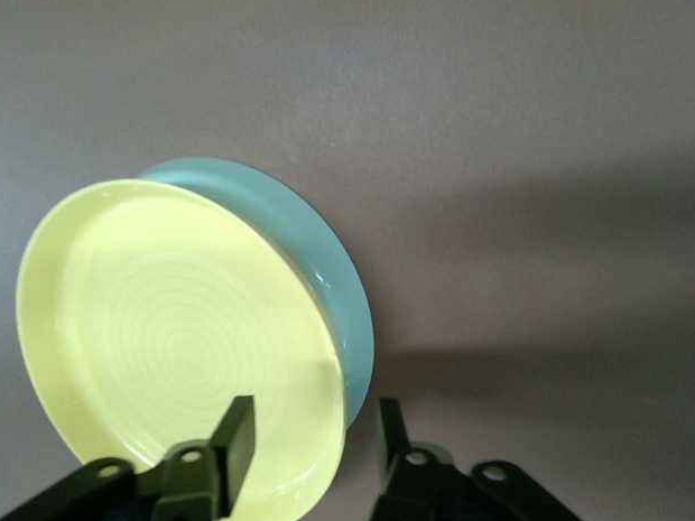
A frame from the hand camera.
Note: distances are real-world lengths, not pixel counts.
The straight-line distance between pixel (83,101) and pixel (502,157) is 0.229 meters.
The z-distance from the camera to pixel (123,156) is 0.244 meters.
Looking at pixel (547,503) and pixel (74,463), what sits nearer the lens is pixel (547,503).
The estimated depth of pixel (502,157) from the camera is 0.180 meters.
